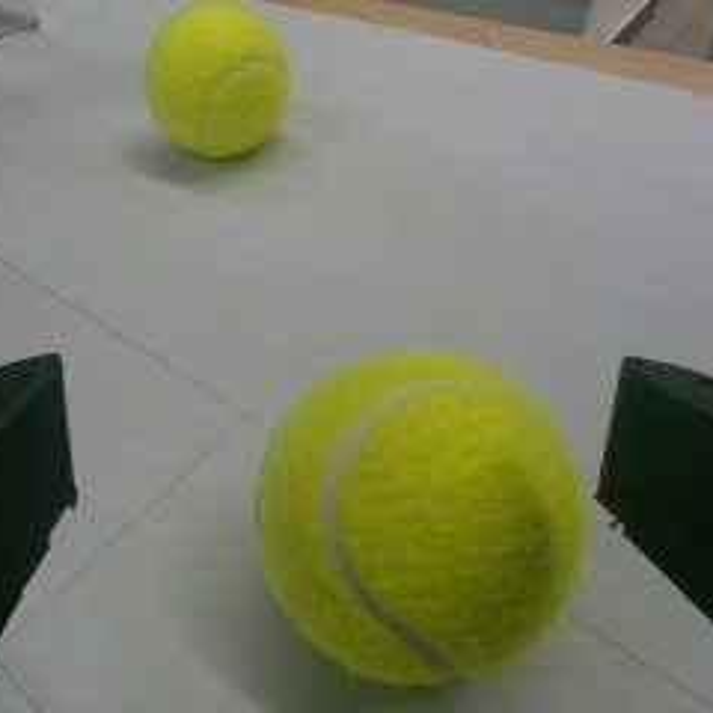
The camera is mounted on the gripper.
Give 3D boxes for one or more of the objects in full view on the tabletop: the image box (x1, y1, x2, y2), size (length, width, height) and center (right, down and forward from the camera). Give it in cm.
1. yellow tennis ball: [255, 351, 585, 686]; [5.8, 5.2, 6.5]; [1.0, 3.9, 13.5] cm

